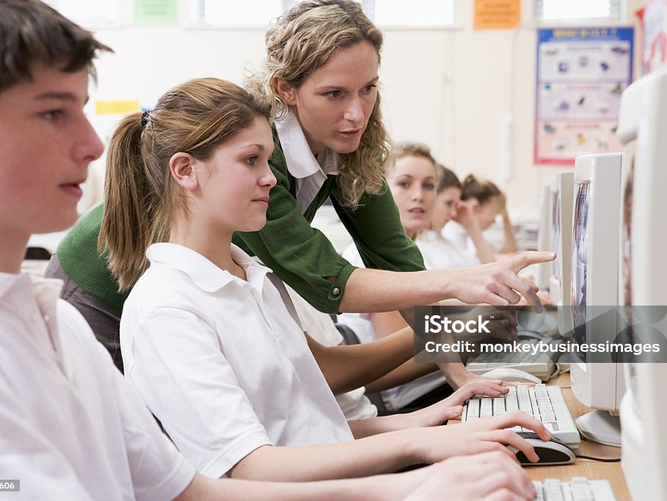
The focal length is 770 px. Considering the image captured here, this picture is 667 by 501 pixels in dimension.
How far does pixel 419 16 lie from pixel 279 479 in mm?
3902

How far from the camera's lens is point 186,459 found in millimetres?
905

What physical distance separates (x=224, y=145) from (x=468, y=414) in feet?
1.77

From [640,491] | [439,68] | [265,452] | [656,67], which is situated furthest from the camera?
[439,68]

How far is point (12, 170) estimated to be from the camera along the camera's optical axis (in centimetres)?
62

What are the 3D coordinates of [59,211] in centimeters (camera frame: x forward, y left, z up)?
(65, 23, 3)

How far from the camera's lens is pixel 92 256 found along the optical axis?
145 cm

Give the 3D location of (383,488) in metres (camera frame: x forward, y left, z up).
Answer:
(0.81, -0.05, -0.25)

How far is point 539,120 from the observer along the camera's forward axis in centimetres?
436

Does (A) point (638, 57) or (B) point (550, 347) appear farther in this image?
(A) point (638, 57)

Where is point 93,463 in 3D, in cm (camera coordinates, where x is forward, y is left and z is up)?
(70, 22, -19)

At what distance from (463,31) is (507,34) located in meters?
0.25

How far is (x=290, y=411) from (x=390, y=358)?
0.44m

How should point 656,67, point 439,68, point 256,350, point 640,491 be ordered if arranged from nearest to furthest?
point 640,491 → point 256,350 → point 656,67 → point 439,68

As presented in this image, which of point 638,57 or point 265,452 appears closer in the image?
point 265,452

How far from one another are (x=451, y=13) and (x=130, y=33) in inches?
74.2

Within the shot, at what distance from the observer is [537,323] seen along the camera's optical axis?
6.20 ft

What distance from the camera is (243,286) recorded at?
1136 millimetres

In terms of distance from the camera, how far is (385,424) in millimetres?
1283

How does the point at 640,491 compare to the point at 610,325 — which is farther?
the point at 610,325

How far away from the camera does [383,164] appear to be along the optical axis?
1602 mm

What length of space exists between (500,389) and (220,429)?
50 cm

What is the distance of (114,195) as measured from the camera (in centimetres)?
125
